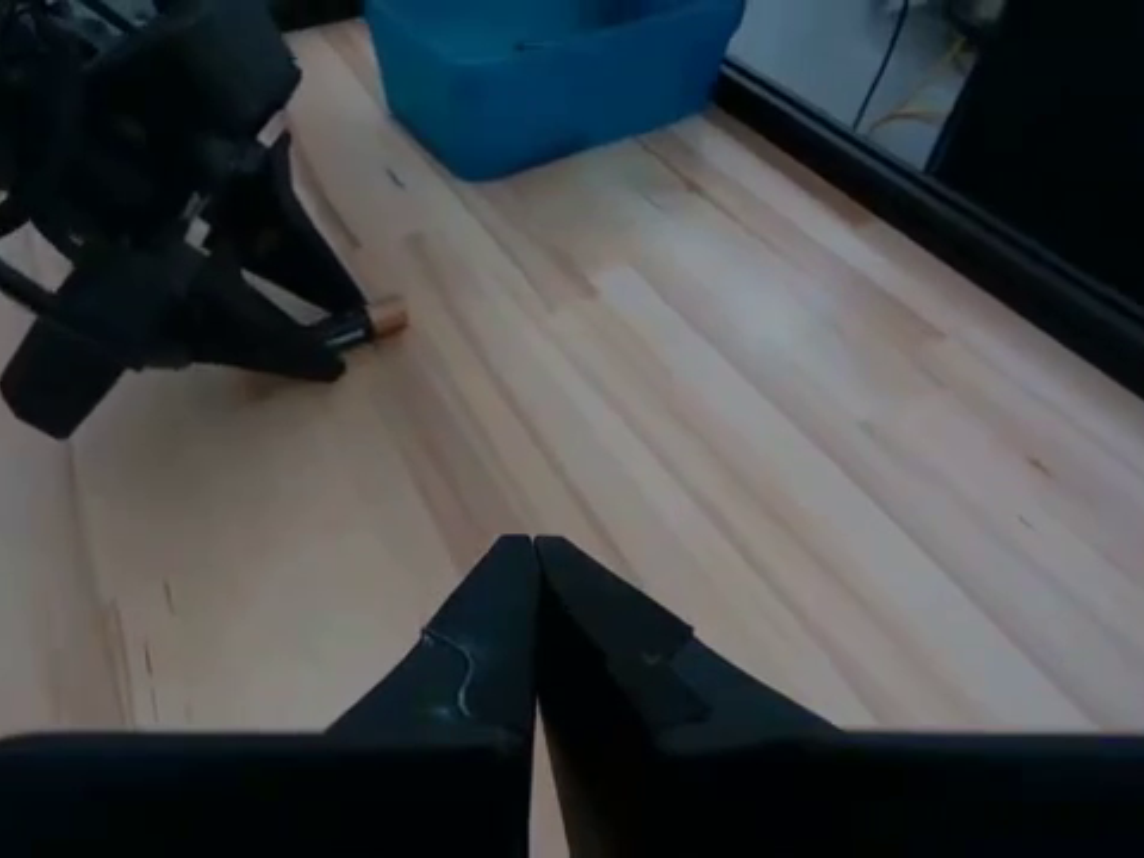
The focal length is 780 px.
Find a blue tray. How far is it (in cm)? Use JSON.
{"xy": [523, 79], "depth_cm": 38.2}
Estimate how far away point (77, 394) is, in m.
0.241
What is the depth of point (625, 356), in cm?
32.5
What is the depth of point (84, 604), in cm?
25.6
